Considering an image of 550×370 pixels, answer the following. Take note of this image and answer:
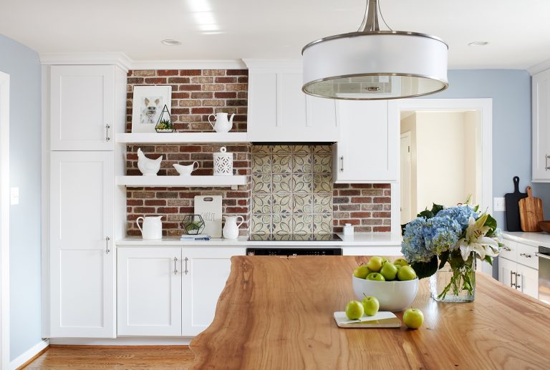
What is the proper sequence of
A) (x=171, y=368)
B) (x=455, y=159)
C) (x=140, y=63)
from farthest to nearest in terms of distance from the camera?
(x=455, y=159) > (x=140, y=63) > (x=171, y=368)

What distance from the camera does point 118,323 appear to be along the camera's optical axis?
398 cm

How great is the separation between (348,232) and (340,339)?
2845 mm

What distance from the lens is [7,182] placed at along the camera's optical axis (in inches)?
135

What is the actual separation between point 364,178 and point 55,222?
102 inches

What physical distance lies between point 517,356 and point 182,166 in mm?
3195

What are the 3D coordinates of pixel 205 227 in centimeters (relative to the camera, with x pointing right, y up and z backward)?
(-62, -38, -428)

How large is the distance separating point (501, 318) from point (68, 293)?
344 cm

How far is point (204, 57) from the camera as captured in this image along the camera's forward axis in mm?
4062

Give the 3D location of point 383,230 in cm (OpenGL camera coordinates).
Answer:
(99, -42, -440)

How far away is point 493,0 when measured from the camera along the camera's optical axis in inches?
107

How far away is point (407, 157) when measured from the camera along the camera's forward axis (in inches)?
273

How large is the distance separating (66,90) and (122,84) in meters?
0.46

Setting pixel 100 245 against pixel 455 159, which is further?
pixel 455 159

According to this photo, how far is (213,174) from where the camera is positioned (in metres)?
4.32

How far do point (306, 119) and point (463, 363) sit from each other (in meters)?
2.99

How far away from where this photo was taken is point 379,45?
1.53 meters

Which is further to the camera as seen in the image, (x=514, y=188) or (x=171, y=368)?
(x=514, y=188)

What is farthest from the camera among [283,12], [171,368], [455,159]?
[455,159]

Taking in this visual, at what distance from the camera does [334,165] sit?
428 centimetres

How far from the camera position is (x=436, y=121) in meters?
6.28

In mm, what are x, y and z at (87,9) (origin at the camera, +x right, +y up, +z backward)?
(-1133, 1061, -2902)
